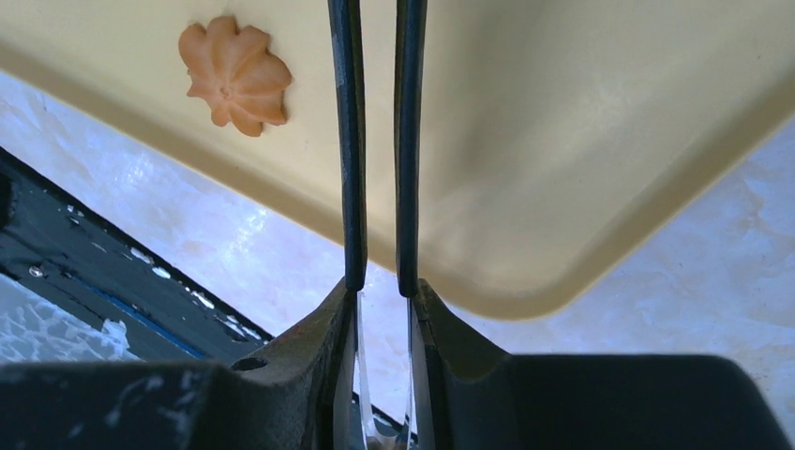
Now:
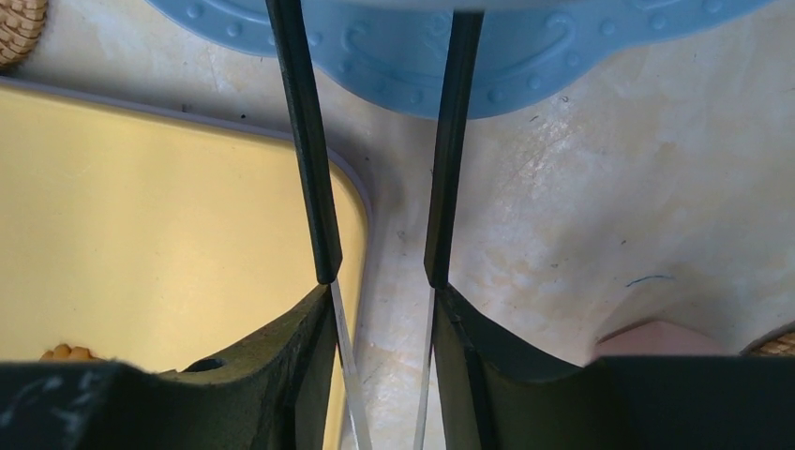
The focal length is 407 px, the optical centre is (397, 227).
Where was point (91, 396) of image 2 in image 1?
on the gripper
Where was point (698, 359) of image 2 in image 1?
on the gripper
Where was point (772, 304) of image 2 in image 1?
out of view
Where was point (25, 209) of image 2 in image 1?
out of view
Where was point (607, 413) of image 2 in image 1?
on the gripper
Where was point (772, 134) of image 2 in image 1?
out of view
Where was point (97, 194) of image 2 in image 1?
out of view
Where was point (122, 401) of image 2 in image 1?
on the gripper
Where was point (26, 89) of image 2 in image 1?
out of view
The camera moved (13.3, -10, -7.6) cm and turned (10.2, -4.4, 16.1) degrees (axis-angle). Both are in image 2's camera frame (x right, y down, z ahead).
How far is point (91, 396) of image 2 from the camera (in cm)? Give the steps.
In image 1: it moves with the camera, so can't triangulate
Depth ≈ 3.1 cm
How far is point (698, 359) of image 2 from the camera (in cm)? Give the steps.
In image 1: it moves with the camera, so can't triangulate
Depth ≈ 3.4 cm
